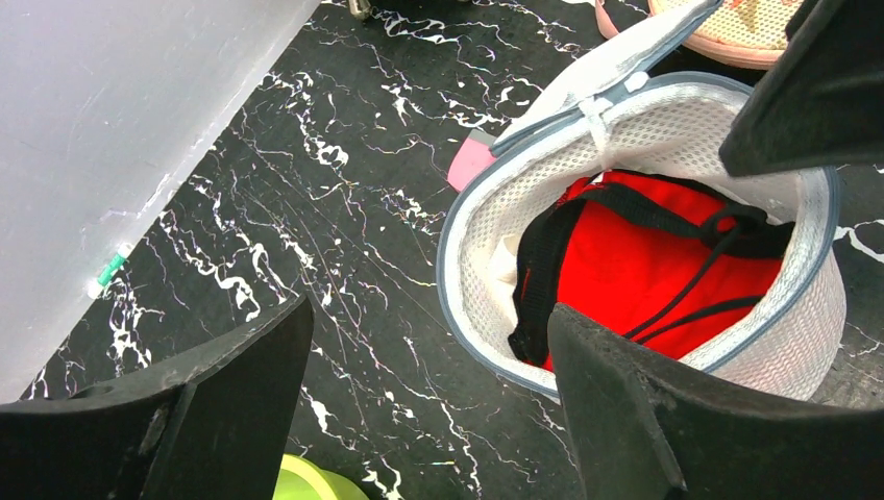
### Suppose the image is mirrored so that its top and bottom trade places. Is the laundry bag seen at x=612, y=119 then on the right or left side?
right

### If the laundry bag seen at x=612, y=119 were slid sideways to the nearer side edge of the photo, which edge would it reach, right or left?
right

